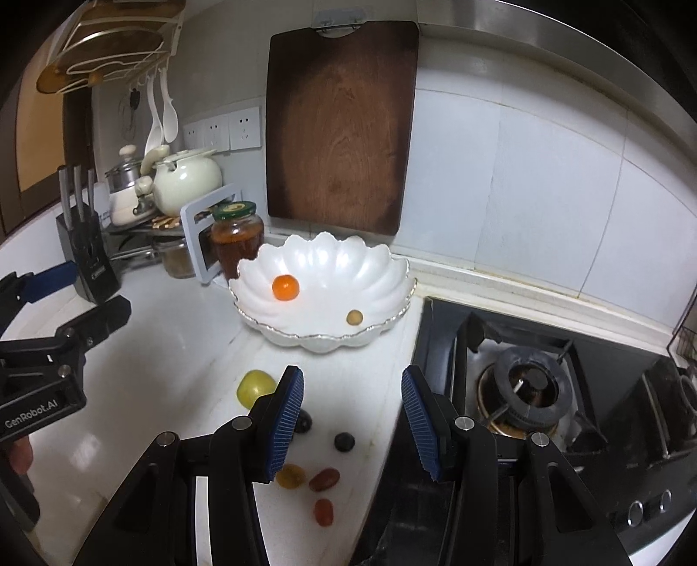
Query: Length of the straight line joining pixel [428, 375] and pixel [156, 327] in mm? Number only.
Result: 449
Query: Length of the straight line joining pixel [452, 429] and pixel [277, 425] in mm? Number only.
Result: 55
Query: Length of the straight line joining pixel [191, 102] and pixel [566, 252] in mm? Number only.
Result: 889
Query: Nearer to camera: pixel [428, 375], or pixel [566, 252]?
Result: pixel [428, 375]
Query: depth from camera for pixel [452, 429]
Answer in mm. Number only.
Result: 72
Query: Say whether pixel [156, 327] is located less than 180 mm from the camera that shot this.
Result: no
